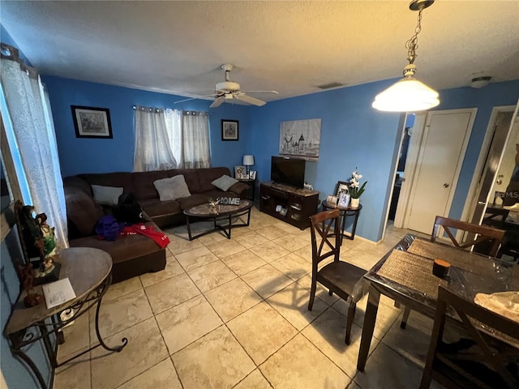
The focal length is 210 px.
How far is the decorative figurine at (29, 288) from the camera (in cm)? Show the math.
Opposite edges: (26, 264), (34, 306)
Real size ≈ 21.3 cm
Apparent size = √((34 − 26)² + (306 − 264)²) = 43 px
Distance = focal length × real size / apparent size = 210 × 21.3 / 43 = 104.0 cm
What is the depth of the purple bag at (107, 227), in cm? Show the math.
Opposite edges: (95, 227), (122, 227)
Real size ≈ 29.3 cm
Apparent size = 122 − 95 = 27 px
Distance = focal length × real size / apparent size = 210 × 29.3 / 27 = 227.9 cm
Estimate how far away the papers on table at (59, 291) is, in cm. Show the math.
Opposite edges: (44, 297), (72, 287)
Real size ≈ 15.3 cm
Apparent size = √((72 − 44)² + (297 − 287)²) = 30 px
Distance = focal length × real size / apparent size = 210 × 15.3 / 30 = 107.1 cm
